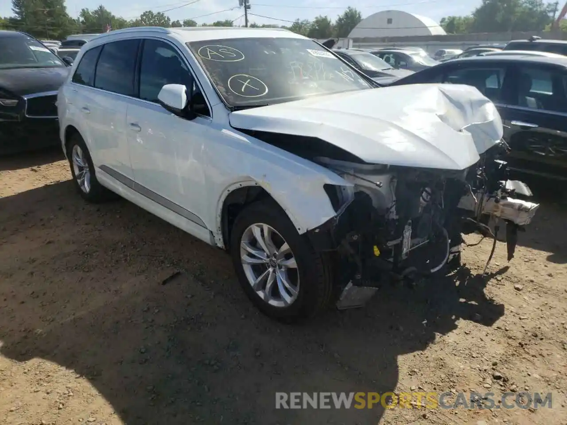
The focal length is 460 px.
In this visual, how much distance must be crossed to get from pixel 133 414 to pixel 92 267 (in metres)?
1.87

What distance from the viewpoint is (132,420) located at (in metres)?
2.48

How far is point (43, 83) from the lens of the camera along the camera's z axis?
7.55 m

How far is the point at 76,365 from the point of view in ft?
9.47

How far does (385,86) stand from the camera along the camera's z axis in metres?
4.33

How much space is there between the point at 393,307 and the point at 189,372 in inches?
60.4

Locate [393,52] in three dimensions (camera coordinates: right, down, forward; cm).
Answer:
(381, -558, 1598)

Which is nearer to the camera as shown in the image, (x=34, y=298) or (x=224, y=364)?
(x=224, y=364)

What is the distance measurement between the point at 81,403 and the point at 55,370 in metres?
0.38

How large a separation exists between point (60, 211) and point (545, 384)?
16.3ft

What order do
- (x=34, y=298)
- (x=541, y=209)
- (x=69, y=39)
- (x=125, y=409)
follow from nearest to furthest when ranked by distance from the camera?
(x=125, y=409) → (x=34, y=298) → (x=541, y=209) → (x=69, y=39)

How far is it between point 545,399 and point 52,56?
938cm

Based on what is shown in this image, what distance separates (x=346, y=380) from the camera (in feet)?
8.98

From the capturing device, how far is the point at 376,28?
216 feet

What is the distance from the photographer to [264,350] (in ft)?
9.83

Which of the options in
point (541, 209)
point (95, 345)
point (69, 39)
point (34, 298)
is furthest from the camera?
point (69, 39)

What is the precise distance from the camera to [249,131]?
10.2ft

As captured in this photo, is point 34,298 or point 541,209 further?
point 541,209

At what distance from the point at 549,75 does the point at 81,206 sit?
554 centimetres

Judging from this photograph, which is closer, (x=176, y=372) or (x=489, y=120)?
(x=176, y=372)

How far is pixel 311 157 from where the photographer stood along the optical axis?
114 inches

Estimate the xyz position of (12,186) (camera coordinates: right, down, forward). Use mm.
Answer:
(-3684, -358, 6246)

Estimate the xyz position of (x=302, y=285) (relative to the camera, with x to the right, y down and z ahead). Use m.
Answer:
(0.12, 0.46, 2.90)
